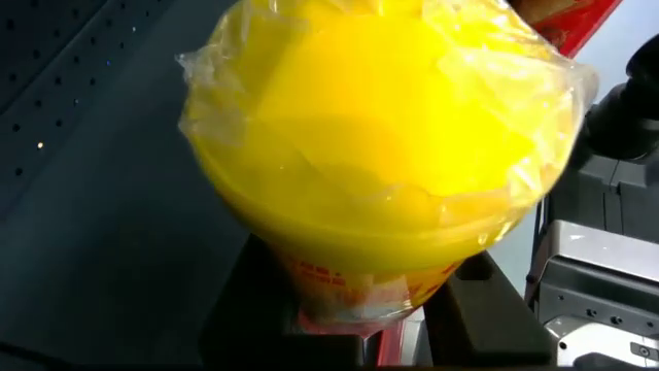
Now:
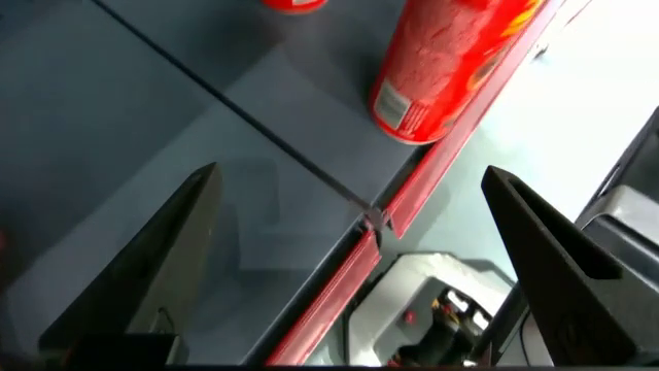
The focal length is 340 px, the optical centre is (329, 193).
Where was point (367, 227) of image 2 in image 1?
out of view
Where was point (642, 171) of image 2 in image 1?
[562, 198]
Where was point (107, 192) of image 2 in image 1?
out of view
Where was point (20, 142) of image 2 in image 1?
out of view
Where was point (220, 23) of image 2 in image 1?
[109, 289]
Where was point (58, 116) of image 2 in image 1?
out of view
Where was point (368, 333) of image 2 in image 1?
out of view
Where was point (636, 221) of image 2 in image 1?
[581, 252]
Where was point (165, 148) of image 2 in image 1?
out of view
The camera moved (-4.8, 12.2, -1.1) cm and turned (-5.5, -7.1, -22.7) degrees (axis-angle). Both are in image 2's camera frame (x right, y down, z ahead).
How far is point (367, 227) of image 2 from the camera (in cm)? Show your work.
Same point in image 1: out of view, so can't triangulate
Depth ≈ 22.9 cm
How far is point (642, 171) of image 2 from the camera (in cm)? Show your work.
Same point in image 1: (562, 198)
Lens distortion: small
Without the rotation = (562, 198) rotated by (5.5, 7.1, 22.7) degrees = (610, 271)
Shift in y = 271 − 171 = 100 px
Pixels from centre = 271 − 193 = 78 px
Depth = (focal length × move down − pixels from centre × move ahead) ÷ shift = (340 × 12.2 − 78 × (-1.1)) ÷ 100 = (4148 − (-85.8)) ÷ 100 = 4233.8 ÷ 100 = 42.3 cm
